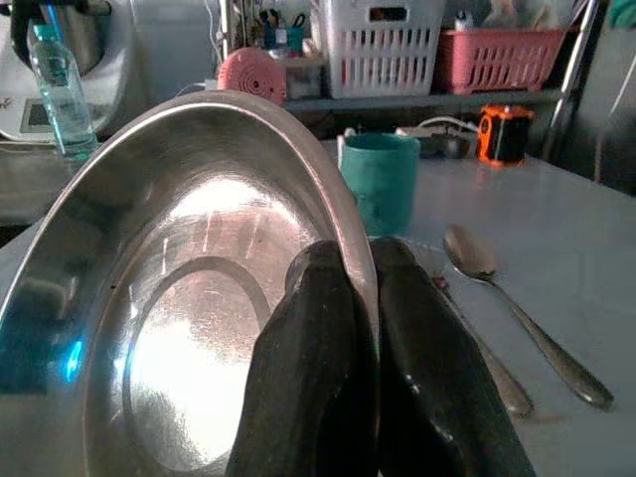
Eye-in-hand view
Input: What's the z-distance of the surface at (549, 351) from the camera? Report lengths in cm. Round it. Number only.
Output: 25
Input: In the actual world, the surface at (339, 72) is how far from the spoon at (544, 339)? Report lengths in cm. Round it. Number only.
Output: 64
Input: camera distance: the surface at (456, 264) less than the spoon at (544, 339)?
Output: No.
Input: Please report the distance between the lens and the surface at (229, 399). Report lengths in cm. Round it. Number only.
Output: 13
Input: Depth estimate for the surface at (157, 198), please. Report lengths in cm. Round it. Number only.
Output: 17
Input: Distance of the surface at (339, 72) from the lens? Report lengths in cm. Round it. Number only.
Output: 76
